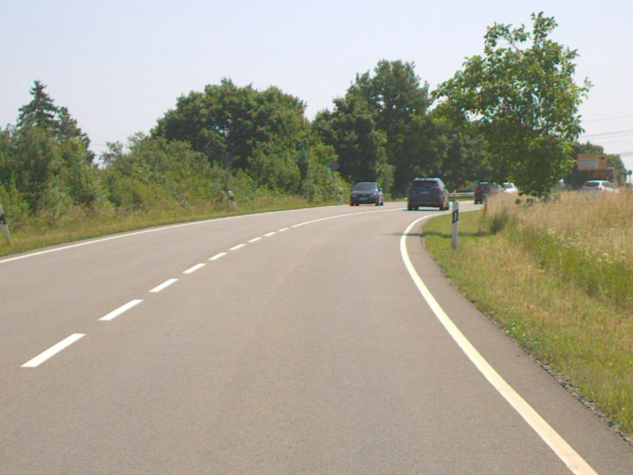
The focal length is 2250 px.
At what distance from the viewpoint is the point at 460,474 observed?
1159 centimetres

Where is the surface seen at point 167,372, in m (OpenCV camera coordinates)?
(-1.14, 1.02, 17.23)

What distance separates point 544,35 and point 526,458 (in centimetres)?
5168

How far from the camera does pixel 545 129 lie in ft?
202

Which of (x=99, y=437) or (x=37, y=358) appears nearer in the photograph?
(x=99, y=437)

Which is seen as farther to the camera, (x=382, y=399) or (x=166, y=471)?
(x=382, y=399)

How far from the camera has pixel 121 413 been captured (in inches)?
561

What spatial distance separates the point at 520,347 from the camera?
2001cm

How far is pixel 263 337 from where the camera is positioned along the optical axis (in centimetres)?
2105

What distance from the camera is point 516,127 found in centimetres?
6100

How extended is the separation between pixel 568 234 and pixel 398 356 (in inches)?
839

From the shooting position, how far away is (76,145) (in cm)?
6434

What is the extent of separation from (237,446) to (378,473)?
125 cm

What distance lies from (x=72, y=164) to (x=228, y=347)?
45.4 m

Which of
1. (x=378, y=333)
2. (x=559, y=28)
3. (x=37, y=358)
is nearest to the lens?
(x=37, y=358)

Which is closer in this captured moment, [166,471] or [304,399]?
[166,471]

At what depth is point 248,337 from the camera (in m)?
21.0

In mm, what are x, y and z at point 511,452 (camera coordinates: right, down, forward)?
(1081, 1179, 12472)

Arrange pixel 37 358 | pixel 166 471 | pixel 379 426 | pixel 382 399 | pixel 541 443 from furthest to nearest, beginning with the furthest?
1. pixel 37 358
2. pixel 382 399
3. pixel 379 426
4. pixel 541 443
5. pixel 166 471

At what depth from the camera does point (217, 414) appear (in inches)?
564

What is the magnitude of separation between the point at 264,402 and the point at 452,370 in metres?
3.06

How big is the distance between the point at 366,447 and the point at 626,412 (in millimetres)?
2905

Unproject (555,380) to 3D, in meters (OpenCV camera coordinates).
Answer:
(1.80, 1.07, 16.94)
